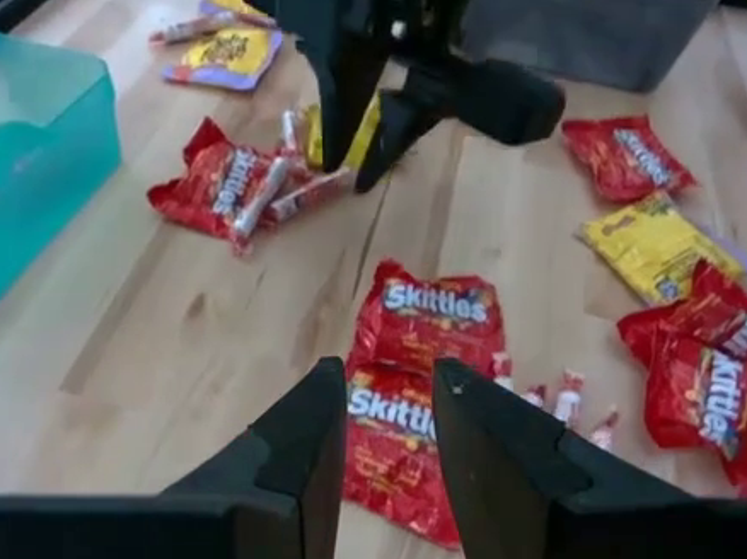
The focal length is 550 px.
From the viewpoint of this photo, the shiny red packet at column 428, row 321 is 29.6 centimetres away.
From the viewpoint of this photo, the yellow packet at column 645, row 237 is 33.3 centimetres away.
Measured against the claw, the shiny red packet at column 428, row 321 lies right.
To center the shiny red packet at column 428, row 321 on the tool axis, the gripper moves 3.6 centimetres to the right and 6.4 centimetres down.
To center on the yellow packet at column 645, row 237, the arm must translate right.
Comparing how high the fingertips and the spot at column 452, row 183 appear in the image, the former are lower.
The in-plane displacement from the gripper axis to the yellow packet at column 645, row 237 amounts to 17.4 centimetres to the right and 3.2 centimetres down.
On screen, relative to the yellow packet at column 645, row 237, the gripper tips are lower.
